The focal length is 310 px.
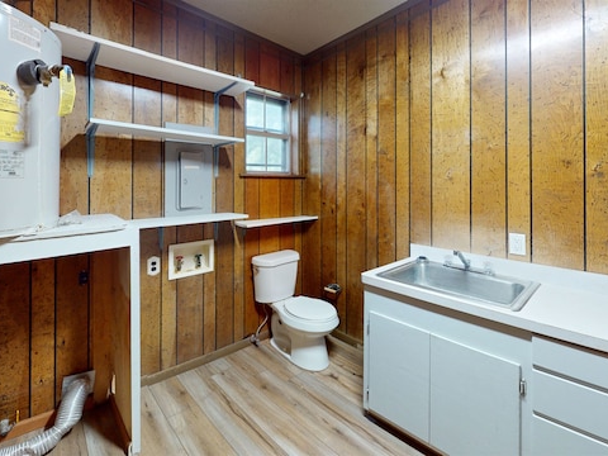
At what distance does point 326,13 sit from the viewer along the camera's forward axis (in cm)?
209

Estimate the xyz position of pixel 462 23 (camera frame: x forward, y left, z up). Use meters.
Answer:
(1.82, -0.90, 1.17)

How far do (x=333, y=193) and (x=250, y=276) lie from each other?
0.96 metres

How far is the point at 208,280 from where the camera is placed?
7.19 ft

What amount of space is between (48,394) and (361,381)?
180 centimetres

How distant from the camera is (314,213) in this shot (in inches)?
107

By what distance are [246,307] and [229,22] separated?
6.86ft

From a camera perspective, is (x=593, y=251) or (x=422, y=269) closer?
(x=593, y=251)

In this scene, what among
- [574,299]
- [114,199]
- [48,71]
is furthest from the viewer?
[114,199]

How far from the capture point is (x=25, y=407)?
1503 millimetres

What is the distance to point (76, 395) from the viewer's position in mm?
1548

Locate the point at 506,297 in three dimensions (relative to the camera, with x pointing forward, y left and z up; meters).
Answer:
(1.58, -0.98, -0.34)

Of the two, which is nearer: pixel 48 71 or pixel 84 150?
pixel 48 71

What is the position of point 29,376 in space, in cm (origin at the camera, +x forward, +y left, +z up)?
(150, 141, -76)

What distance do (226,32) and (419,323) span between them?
2.24 metres

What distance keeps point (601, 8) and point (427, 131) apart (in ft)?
2.78

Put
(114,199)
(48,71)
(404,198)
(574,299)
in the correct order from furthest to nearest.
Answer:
(404,198), (114,199), (574,299), (48,71)

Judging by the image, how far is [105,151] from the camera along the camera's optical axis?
1.68 m

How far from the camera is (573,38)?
150 cm

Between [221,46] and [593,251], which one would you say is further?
[221,46]

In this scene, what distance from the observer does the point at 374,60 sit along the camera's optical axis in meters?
2.24

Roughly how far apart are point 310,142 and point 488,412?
2.18 metres

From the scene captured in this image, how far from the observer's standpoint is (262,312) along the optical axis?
8.32ft
